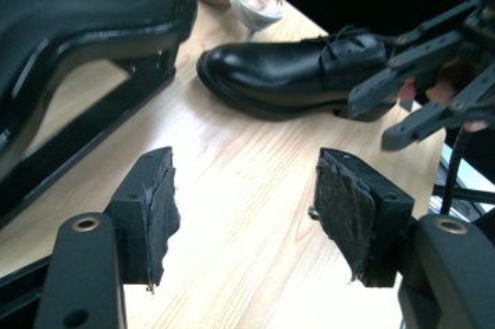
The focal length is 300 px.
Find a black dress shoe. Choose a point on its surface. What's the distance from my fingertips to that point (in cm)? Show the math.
Where the fingertips would meet: at (243, 183), depth ≈ 11.2 cm
Black dress shoe: at (281, 79), depth ≈ 32.0 cm
Forward = object depth - fingertip depth = 32.0 - 11.2 = 20.8 cm
Right of the fingertips ≈ 6.1 cm
Down from the fingertips ≈ -9.8 cm
Distance = √(forward² + right² + down²) = √(20.8² + 6.1² + (-9.8)²) = 23.8 cm
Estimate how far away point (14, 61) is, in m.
0.160
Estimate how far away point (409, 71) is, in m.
0.226
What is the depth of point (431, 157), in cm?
42.8
